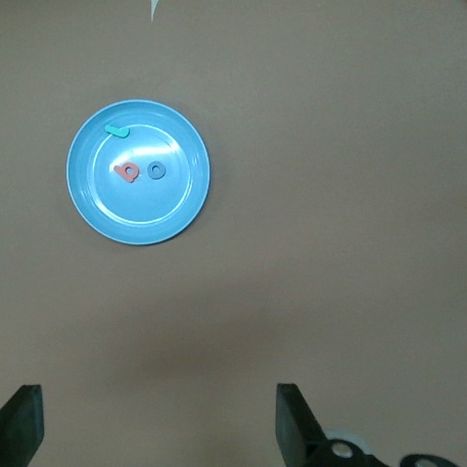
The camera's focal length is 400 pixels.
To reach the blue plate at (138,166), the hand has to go left.
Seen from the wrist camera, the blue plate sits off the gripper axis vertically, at 13.5 centimetres up.
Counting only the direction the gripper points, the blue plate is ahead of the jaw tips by 41.3 centimetres.
